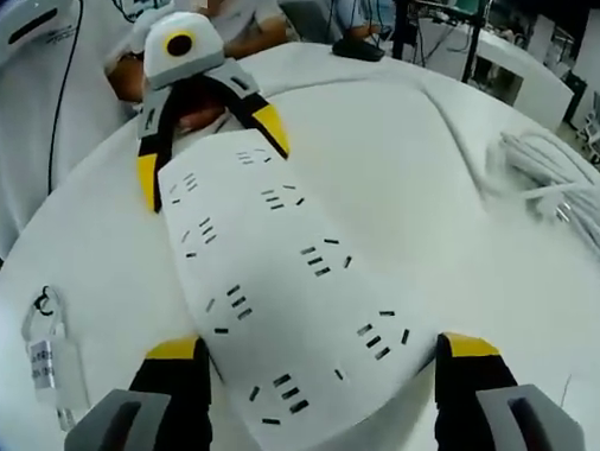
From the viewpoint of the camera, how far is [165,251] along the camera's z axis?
16.0 centimetres

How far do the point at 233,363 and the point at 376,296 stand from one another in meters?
0.070

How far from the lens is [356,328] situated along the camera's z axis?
9.5cm

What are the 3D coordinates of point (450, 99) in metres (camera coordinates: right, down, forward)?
(0.215, -0.190, 0.286)

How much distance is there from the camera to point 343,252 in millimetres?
118

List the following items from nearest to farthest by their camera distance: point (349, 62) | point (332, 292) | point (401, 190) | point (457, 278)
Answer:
point (332, 292), point (457, 278), point (401, 190), point (349, 62)

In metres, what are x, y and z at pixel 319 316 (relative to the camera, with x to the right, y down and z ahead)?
(0.008, 0.037, 0.098)

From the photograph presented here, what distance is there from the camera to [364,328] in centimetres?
9.5

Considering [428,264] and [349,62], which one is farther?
[349,62]

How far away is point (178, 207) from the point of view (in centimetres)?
14.4

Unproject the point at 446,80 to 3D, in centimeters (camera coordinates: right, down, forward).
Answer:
(25.6, -26.7, 33.9)

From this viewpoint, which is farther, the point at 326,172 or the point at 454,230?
the point at 326,172

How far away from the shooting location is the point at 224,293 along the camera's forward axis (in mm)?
109

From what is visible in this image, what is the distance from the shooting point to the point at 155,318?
0.429 feet

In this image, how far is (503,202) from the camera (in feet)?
0.549

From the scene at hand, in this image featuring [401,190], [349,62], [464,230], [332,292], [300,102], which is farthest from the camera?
[349,62]

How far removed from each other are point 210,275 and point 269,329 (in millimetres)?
41

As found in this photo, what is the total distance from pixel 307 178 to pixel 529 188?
0.231 meters

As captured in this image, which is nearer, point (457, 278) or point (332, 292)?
point (332, 292)

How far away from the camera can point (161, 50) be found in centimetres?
14.9

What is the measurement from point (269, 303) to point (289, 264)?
2.0 cm

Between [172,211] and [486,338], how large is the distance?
0.687 ft

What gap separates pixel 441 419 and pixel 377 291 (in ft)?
0.211
